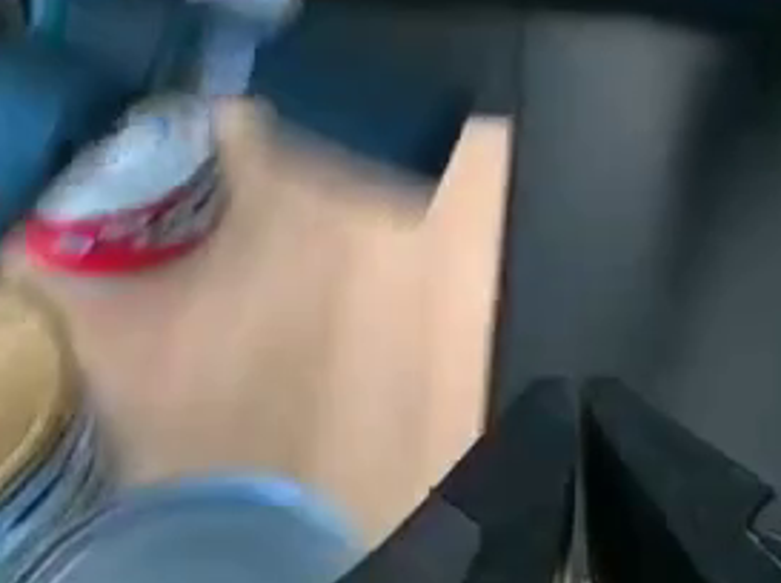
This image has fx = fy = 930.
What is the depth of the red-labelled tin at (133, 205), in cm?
33.4
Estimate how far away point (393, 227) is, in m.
0.356
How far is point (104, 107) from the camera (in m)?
0.171
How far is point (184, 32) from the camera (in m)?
0.173
